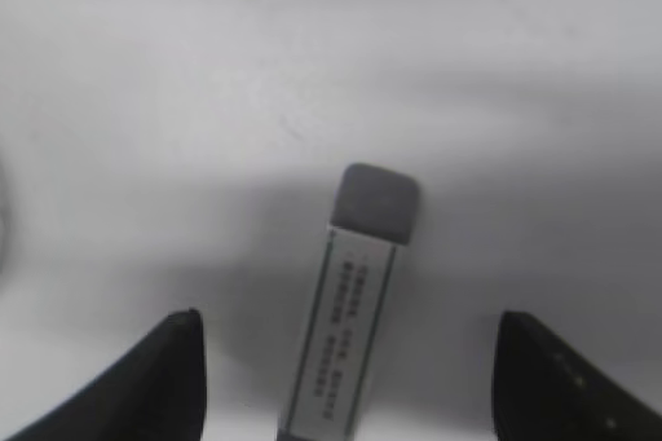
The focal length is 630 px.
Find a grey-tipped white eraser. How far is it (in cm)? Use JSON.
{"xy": [347, 334], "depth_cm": 12.2}
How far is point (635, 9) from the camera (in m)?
0.110
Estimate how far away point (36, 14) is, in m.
0.119
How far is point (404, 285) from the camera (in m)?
0.126
